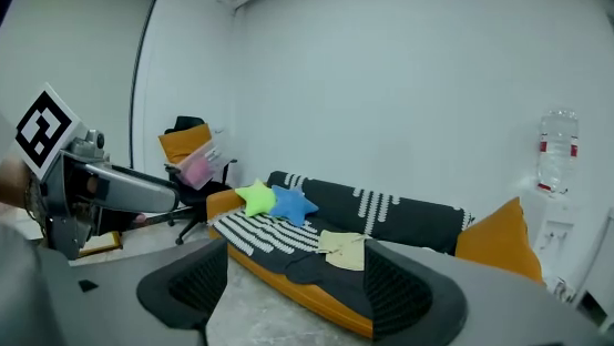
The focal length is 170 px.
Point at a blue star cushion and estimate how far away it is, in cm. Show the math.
Location: (293, 205)
Endpoints: (287, 217), (298, 189)
Size in pixels = √((298 - 287)² + (217 - 189)²) = 30 px
Real size ≈ 21.4 cm
Distance from the camera = focal length × real size / size in pixels = 170 × 21.4 / 30 = 121.3 cm
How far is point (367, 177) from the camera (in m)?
1.103
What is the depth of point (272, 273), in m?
0.731
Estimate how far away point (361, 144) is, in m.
1.117
